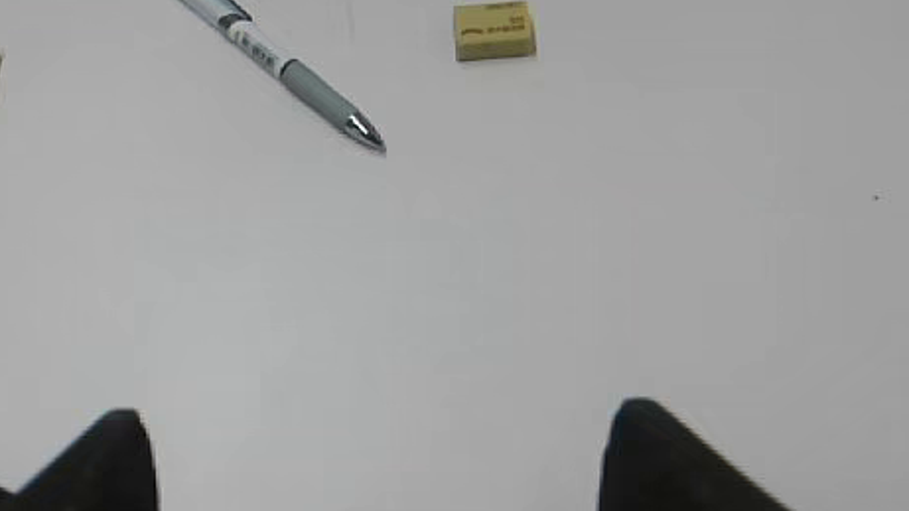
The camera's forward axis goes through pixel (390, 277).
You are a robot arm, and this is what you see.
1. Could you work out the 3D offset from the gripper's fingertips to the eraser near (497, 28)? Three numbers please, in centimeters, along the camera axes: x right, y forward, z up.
(4.6, 28.4, 13.0)
